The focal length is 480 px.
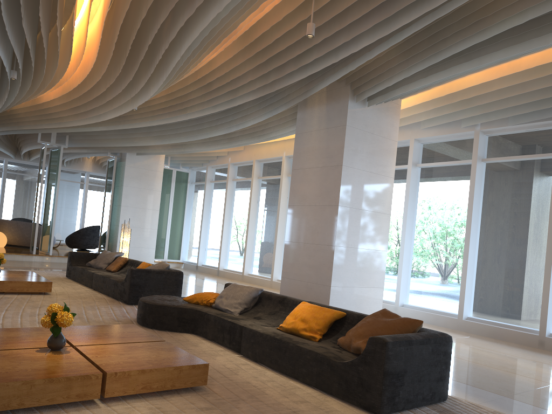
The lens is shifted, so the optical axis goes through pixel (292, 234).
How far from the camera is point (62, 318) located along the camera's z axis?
11.8ft

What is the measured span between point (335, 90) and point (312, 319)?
170 inches

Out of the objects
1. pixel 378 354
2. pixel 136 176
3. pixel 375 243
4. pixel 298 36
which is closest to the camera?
pixel 378 354

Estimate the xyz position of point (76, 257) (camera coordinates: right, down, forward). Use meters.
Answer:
(-4.65, 0.50, 10.28)

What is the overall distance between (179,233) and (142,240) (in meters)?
1.58

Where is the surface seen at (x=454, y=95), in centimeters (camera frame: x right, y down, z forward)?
(270, -232, 800)

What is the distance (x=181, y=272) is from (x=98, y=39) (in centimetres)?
395

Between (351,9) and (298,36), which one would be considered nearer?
(351,9)

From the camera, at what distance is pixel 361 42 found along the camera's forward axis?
213 inches

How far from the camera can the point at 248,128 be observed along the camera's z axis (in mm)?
11061

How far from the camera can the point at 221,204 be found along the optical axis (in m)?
15.3

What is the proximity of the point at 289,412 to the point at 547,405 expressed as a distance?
2470 millimetres

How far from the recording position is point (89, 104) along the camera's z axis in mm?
10296

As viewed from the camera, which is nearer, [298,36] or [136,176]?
[298,36]

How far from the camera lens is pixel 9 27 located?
6.32 meters

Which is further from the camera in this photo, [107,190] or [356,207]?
[107,190]

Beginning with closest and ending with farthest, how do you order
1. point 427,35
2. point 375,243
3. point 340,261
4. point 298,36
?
point 427,35 < point 298,36 < point 340,261 < point 375,243

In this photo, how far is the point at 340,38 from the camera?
557cm

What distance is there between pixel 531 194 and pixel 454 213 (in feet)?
4.58

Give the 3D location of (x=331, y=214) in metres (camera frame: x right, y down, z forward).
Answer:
(0.61, -0.31, 7.45)

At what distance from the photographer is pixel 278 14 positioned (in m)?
5.85

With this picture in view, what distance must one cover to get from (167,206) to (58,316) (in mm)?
13030

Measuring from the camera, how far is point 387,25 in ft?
16.5
